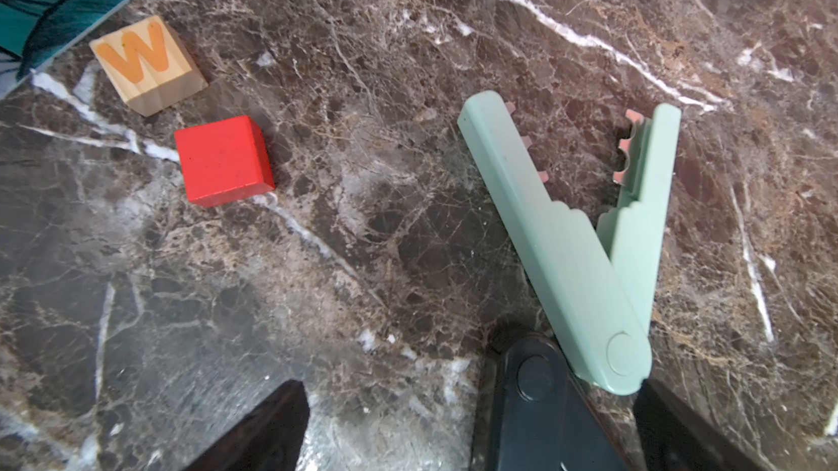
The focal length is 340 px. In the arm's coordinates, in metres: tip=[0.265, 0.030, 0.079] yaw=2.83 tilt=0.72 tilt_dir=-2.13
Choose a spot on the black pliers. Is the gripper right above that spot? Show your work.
Black pliers: pixel (533, 426)
Where the gripper would land: (439, 352)
Error right in the picture ≈ 0.035 m
Error up in the picture ≈ -0.022 m
Picture right, in the arm's axes = (cos(yaw), sin(yaw)) = (cos(2.83), sin(2.83)) = (-0.952, 0.307)
Picture up, in the arm's axes = (-sin(yaw), cos(yaw)) = (-0.307, -0.952)
Move = error right · picture right + error up · picture up = 0.035 · (-0.952, 0.307) + (-0.022) · (-0.307, -0.952) = (-0.027, 0.032) m
Goal = tip + move = (0.265, 0.030) + (-0.027, 0.032) = (0.238, 0.062) m
Distance to move = √((-0.027)² + 0.032²) = 0.042 m
Lined up (within 0.02 m)? 0.042 ≥ 0.02, so no
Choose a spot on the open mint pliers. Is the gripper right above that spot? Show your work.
Open mint pliers: pixel (565, 247)
Where the gripper would land: (439, 352)
Error right in the picture ≈ 0.053 m
Error up in the picture ≈ 0.044 m
Picture right, in the arm's axes = (cos(yaw), sin(yaw)) = (cos(2.83), sin(2.83)) = (-0.952, 0.307)
Picture up, in the arm's axes = (-sin(yaw), cos(yaw)) = (-0.307, -0.952)
Move = error right · picture right + error up · picture up = 0.053 · (-0.952, 0.307) + 0.044 · (-0.307, -0.952) = (-0.064, -0.026) m
Goal = tip + move = (0.265, 0.030) + (-0.064, -0.026) = (0.201, 0.004) m
Distance to move = √((-0.064)² + (-0.026)²) = 0.069 m
Lined up (within 0.02 m)? 0.069 ≥ 0.02, so no
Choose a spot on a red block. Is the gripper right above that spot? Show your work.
Red block: pixel (223, 160)
Where the gripper would land: (439, 352)
Error right in the picture ≈ -0.094 m
Error up in the picture ≈ 0.078 m
Picture right, in the arm's axes = (cos(yaw), sin(yaw)) = (cos(2.83), sin(2.83)) = (-0.952, 0.307)
Picture up, in the arm's axes = (-sin(yaw), cos(yaw)) = (-0.307, -0.952)
Move = error right · picture right + error up · picture up = -0.094 · (-0.952, 0.307) + 0.078 · (-0.307, -0.952) = (0.066, -0.103) m
Goal = tip + move = (0.265, 0.030) + (0.066, -0.103) = (0.331, -0.073) m
Distance to move = √(0.066² + (-0.103)²) = 0.122 m
Lined up (within 0.02 m)? 0.122 ≥ 0.02, so no
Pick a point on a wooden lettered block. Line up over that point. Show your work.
Wooden lettered block: pixel (145, 64)
Where the gripper would land: (439, 352)
Error right in the picture ≈ -0.131 m
Error up in the picture ≈ 0.116 m
Picture right, in the arm's axes = (cos(yaw), sin(yaw)) = (cos(2.83), sin(2.83)) = (-0.952, 0.307)
Picture up, in the arm's axes = (-sin(yaw), cos(yaw)) = (-0.307, -0.952)
Move = error right · picture right + error up · picture up = -0.131 · (-0.952, 0.307) + 0.116 · (-0.307, -0.952) = (0.089, -0.151) m
Goal = tip + move = (0.265, 0.030) + (0.089, -0.151) = (0.354, -0.121) m
Distance to move = √(0.089² + (-0.151)²) = 0.175 m
Lined up to begin with (within 0.02 m)? 0.175 ≥ 0.02, so no
